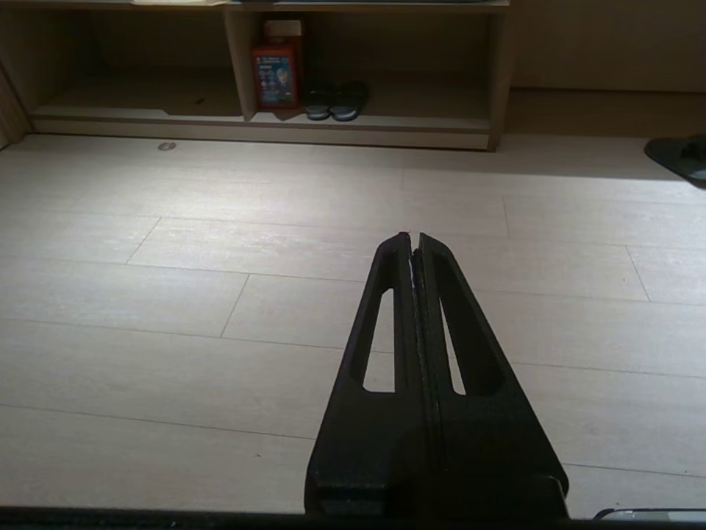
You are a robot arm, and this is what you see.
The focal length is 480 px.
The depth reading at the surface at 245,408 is 87 centimeters.
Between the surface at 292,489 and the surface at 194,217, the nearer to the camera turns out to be the surface at 292,489.
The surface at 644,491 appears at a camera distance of 72 centimeters.
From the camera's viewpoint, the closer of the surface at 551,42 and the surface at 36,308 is the surface at 36,308.
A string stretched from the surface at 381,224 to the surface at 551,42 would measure 111 centimeters.
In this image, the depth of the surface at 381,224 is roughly 127 centimeters.
